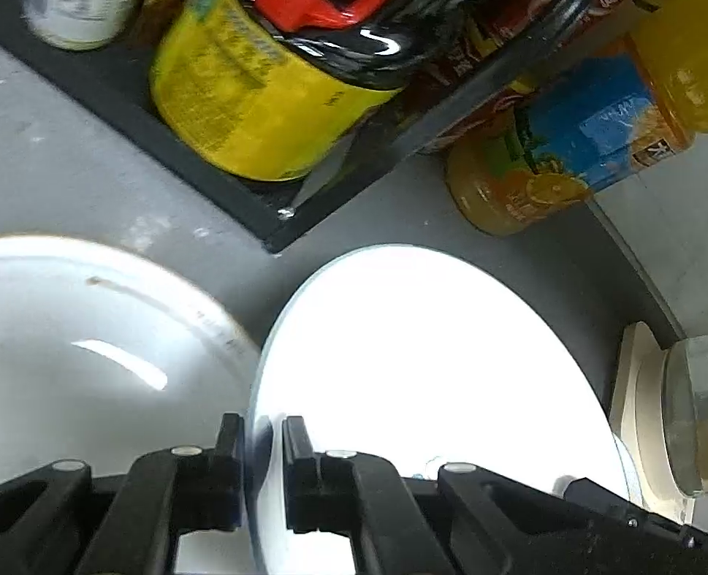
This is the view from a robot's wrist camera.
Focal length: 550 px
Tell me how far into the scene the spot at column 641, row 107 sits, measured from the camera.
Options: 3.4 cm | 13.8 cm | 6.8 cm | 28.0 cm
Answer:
28.0 cm
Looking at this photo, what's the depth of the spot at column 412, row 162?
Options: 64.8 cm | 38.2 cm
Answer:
38.2 cm
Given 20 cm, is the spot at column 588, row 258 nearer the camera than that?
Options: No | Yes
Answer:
No
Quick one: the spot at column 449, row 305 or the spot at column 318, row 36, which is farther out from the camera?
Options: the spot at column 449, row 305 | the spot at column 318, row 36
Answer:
the spot at column 449, row 305
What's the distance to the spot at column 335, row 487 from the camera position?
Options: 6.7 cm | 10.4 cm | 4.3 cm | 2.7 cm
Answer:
10.4 cm
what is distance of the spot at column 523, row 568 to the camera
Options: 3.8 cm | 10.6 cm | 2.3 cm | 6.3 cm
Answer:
6.3 cm
